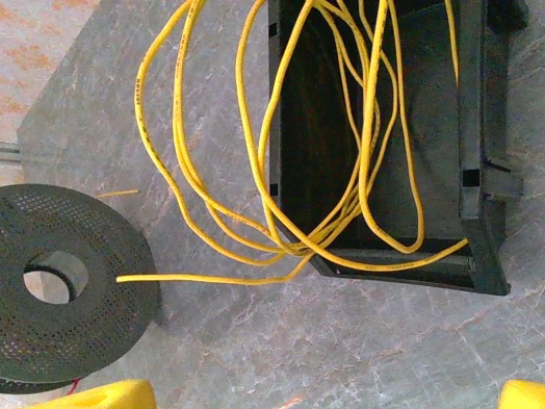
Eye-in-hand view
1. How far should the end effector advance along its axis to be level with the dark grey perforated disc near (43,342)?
219mm.
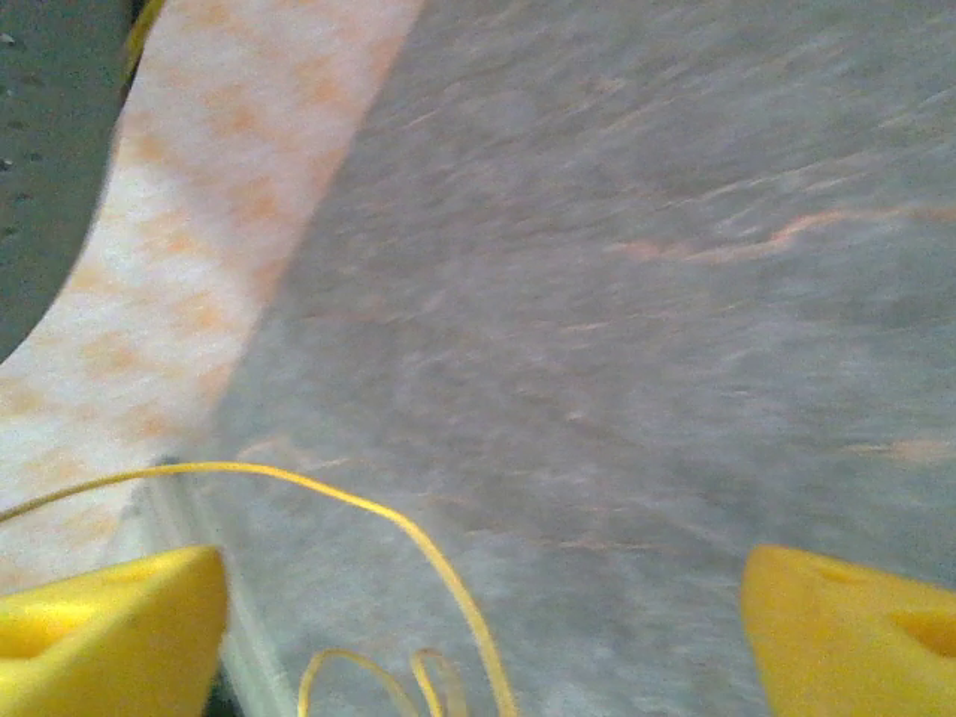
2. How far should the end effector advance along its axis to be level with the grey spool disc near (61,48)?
15mm.
